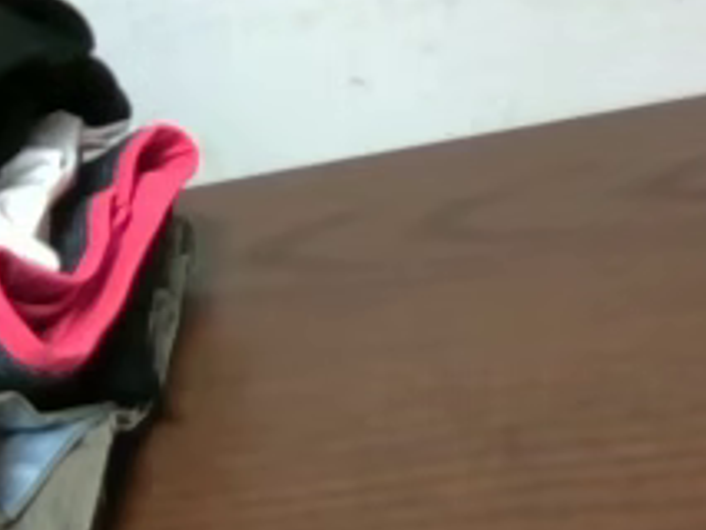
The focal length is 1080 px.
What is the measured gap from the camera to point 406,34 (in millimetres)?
595

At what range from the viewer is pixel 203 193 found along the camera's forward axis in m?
0.616

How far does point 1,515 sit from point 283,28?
34.8cm

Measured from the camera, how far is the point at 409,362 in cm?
43.6

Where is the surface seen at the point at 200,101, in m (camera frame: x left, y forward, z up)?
(0.084, 0.604, 0.090)

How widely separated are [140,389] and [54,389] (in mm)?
42

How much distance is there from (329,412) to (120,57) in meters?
0.269

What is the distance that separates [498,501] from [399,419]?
2.39 inches

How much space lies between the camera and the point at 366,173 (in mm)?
602

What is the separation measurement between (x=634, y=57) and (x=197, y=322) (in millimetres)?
295

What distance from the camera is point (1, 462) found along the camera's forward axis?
0.326 meters

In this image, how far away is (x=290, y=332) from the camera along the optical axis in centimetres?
47.2

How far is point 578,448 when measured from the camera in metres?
0.374

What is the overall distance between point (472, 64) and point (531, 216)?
0.118 m

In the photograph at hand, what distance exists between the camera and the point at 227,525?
369mm

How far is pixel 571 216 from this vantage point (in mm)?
521

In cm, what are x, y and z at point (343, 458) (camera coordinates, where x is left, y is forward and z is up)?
(0.4, 39.0, -7.1)

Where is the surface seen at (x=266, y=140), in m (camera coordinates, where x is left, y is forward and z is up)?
(0.049, 0.617, 0.070)
